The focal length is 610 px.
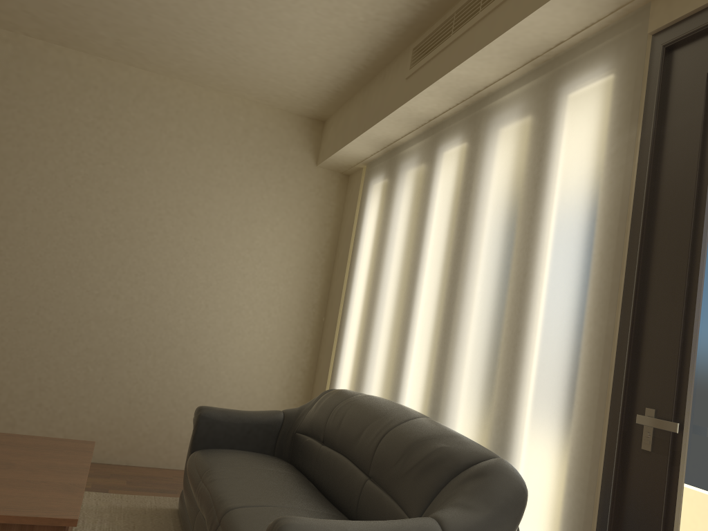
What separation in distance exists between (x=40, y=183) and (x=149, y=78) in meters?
1.15

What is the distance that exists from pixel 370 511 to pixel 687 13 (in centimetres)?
220

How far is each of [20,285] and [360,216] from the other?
8.33ft

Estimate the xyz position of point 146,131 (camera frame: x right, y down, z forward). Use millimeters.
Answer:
(-1614, -1048, 4779)

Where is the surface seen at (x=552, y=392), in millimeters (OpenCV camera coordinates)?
(752, 480, 2320)

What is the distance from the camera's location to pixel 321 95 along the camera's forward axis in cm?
471

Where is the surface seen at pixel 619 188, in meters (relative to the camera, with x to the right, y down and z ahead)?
(0.95, -0.28, 2.20)

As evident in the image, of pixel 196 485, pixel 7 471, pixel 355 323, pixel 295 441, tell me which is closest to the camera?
pixel 7 471

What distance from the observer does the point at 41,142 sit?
4.52 meters

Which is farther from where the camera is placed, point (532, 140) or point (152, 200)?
point (152, 200)

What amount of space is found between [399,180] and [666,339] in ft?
8.09

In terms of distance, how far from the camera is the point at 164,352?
4738 mm

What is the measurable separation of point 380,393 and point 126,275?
7.25ft

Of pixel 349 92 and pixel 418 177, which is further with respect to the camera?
pixel 349 92

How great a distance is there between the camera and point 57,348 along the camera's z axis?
4.48 meters

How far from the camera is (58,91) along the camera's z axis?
4575mm

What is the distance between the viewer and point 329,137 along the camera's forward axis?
5.03 meters

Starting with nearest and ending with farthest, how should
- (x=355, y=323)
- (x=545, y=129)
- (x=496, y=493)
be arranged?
(x=496, y=493) → (x=545, y=129) → (x=355, y=323)

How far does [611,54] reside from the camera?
7.83 ft

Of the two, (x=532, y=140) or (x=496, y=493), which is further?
(x=532, y=140)

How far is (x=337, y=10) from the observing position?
3.45m

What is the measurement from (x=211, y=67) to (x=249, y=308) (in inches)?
74.1

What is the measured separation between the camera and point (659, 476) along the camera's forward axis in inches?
73.3
